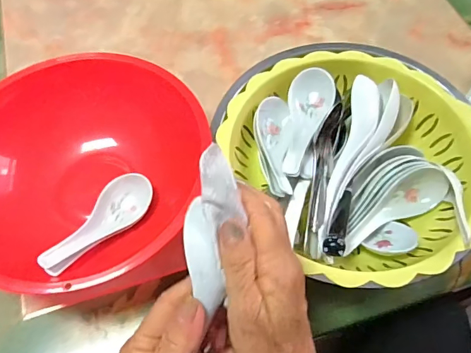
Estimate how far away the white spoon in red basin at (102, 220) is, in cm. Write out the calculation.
Opposite edges: (138, 173), (46, 271)
Actual size ≈ 12.9 cm
Size in the image = √((138 − 46)² + (271 − 173)²) = 134 px
Focal length ≈ 440 px
Depth = focal length × actual size ÷ size in the image = 440 × 12.9 ÷ 134 = 42.4 cm
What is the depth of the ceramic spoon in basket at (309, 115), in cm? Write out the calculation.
Opposite edges: (308, 68), (298, 175)
Actual size ≈ 10.8 cm
Size in the image = √((308 − 298)² + (175 − 68)²) = 107 px
Depth = focal length × actual size ÷ size in the image = 440 × 10.8 ÷ 107 = 44.4 cm
